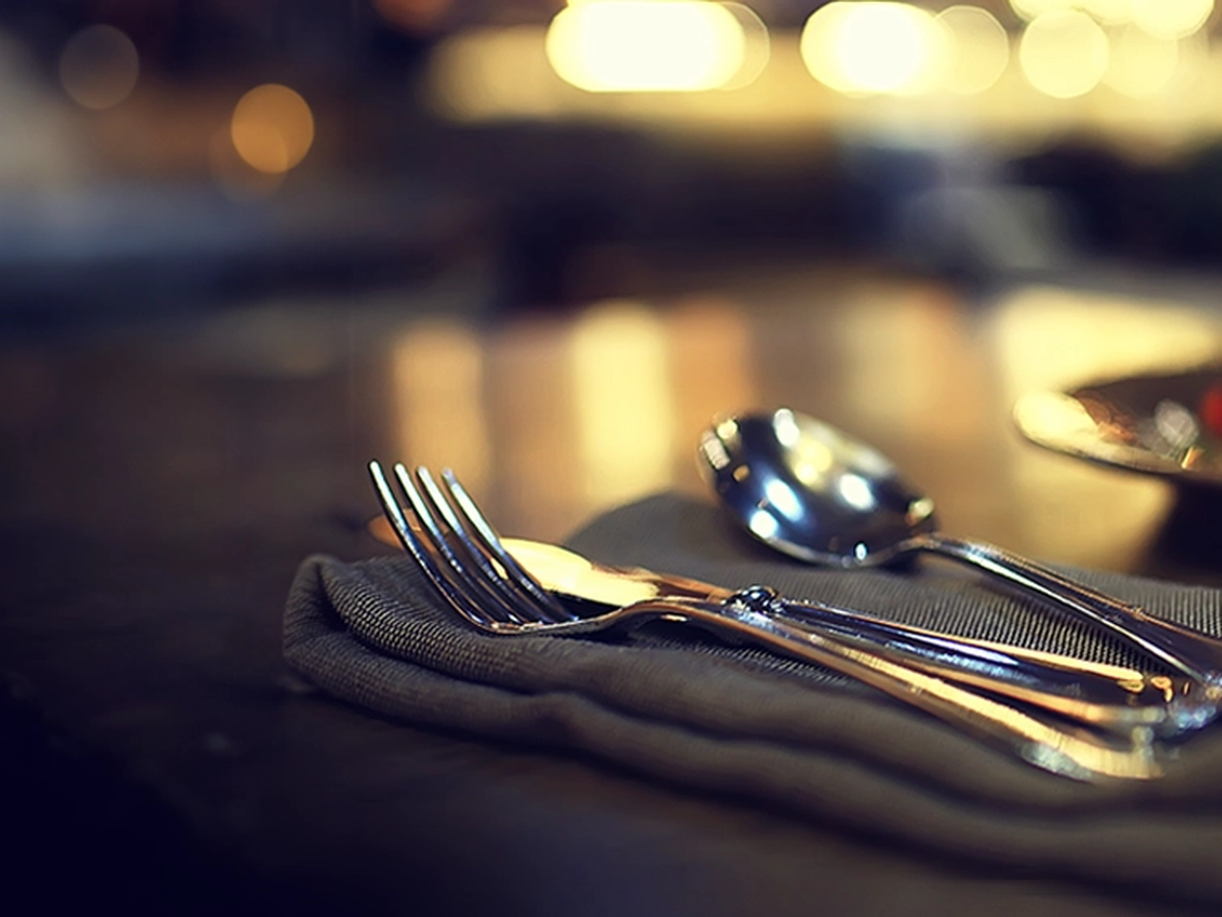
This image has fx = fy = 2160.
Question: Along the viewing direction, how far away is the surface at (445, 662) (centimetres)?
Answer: 49.0

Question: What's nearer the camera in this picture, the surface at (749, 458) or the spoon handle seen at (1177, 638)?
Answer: spoon handle seen at (1177, 638)

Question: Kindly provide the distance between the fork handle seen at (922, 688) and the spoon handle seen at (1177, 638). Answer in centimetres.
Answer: 7.5

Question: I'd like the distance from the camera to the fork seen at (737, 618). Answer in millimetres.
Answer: 477

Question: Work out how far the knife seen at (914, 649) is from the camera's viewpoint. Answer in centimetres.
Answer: 47.2

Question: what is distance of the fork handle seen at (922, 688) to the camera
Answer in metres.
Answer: 0.430

